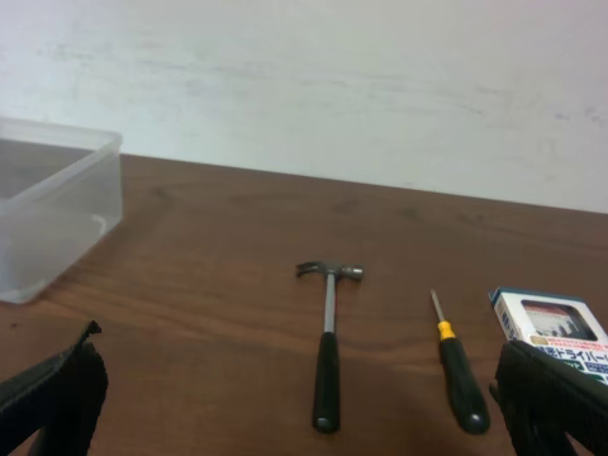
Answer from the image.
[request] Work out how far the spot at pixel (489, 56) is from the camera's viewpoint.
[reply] 50.7 centimetres
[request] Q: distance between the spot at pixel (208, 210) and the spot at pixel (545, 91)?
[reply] 45.0 centimetres
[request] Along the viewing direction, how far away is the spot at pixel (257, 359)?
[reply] 31.5 centimetres
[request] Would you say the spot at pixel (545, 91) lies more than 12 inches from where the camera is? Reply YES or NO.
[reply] YES
